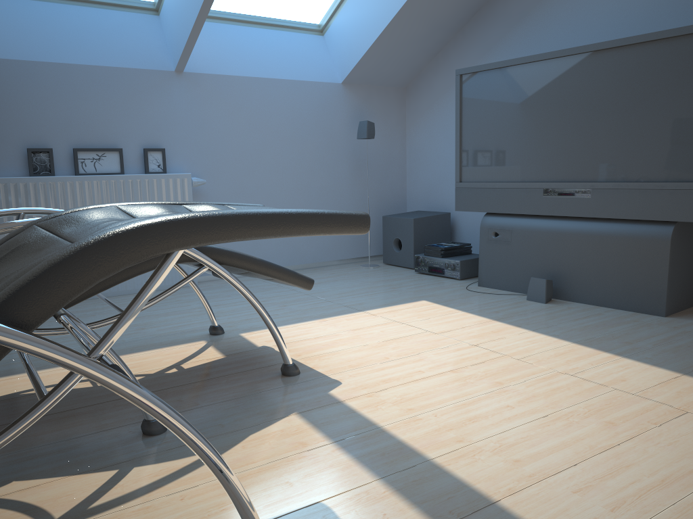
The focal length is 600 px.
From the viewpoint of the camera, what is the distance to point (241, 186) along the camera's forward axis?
454 cm

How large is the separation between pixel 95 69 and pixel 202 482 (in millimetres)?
3208

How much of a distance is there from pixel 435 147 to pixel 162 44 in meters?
2.29

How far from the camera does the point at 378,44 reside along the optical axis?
4563mm

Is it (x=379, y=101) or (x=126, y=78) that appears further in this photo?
(x=379, y=101)

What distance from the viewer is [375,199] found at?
5.25 meters

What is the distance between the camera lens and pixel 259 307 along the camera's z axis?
2244 millimetres

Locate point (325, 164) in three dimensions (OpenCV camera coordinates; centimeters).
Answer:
(-17, -78, 493)

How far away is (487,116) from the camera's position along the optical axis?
153 inches

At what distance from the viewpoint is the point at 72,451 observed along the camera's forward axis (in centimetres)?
174

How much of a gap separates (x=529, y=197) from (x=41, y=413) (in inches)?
126

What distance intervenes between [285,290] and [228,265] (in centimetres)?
181

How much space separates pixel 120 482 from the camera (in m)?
1.56

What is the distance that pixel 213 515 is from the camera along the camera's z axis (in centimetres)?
140

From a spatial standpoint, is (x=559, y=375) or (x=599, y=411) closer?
(x=599, y=411)

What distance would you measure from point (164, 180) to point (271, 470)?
2.91 m

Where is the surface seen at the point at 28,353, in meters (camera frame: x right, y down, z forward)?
(-0.50, 0.15, 0.94)

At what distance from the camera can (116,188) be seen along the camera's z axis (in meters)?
3.92

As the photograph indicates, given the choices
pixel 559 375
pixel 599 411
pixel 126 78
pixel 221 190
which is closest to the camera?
pixel 599 411

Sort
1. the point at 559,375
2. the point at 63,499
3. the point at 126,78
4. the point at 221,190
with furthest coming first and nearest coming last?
the point at 221,190 → the point at 126,78 → the point at 559,375 → the point at 63,499

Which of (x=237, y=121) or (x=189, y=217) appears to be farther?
(x=237, y=121)

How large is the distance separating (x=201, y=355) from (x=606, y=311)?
7.05 ft

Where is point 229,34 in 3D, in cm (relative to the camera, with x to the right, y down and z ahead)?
(-89, -171, 456)
